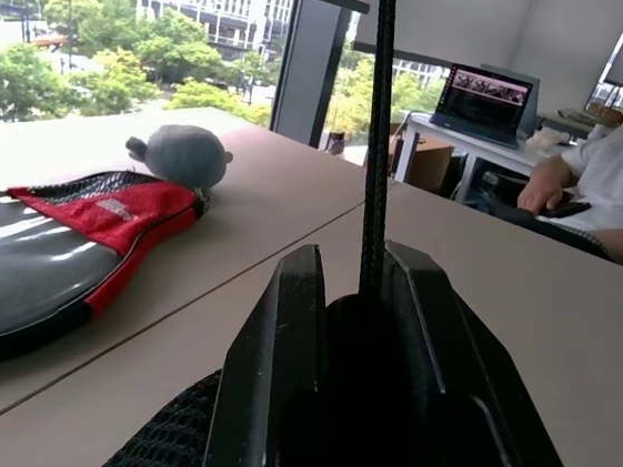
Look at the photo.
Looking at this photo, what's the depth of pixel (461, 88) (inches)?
~50 in.
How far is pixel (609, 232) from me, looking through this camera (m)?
~0.84 m.
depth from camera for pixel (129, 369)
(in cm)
~24 cm.
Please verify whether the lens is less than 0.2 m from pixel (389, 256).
Yes.
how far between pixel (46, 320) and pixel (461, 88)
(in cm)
~128 cm.
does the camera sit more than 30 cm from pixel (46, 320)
No.
